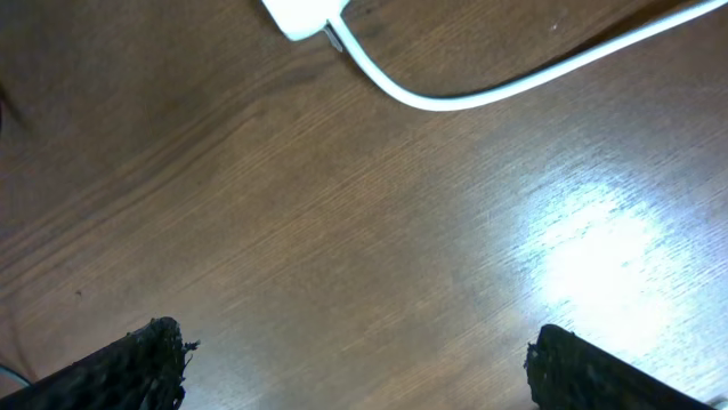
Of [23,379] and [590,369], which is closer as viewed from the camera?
[590,369]

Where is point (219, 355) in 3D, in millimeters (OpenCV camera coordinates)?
(-116, 121, 294)

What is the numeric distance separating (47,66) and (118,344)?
0.927 feet

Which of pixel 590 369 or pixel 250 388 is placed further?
pixel 250 388

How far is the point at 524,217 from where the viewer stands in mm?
281

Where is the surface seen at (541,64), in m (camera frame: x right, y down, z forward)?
(0.124, -0.098, 0.259)

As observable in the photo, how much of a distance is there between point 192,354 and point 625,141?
0.37 metres

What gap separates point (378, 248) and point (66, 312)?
0.823 feet

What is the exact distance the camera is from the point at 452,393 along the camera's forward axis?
303 mm

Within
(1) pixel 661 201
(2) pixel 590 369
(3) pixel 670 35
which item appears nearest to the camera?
(2) pixel 590 369

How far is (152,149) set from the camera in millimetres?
267

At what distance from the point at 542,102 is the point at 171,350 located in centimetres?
27.2

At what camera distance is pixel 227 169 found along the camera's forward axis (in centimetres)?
27.1

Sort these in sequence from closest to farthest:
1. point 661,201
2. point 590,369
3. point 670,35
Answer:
point 590,369
point 670,35
point 661,201

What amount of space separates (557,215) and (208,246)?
0.874 ft

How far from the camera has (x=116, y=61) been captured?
25.7cm

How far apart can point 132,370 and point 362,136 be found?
0.707 ft

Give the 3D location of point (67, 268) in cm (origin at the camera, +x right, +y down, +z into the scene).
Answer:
(-22.9, 4.9, 28.2)

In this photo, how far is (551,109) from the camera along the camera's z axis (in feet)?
0.88

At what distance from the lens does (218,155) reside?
0.883 feet

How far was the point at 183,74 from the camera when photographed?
10.19 inches

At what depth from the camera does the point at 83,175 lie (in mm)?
270

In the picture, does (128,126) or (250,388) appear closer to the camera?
(128,126)
